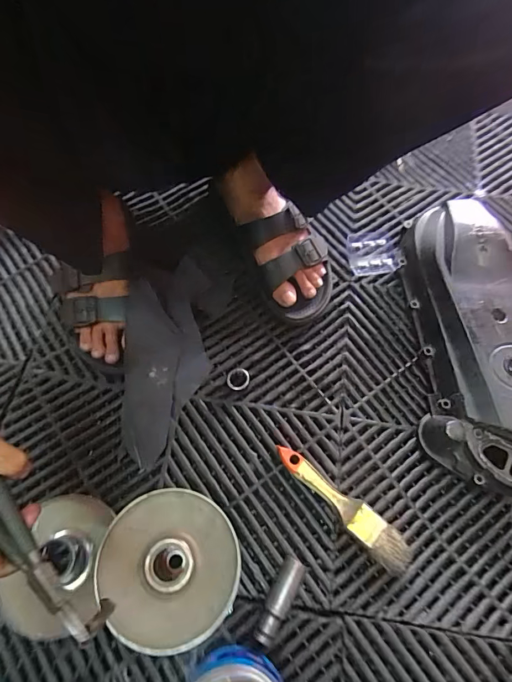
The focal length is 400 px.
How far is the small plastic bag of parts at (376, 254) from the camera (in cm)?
60.2
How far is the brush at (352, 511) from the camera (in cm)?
45.7
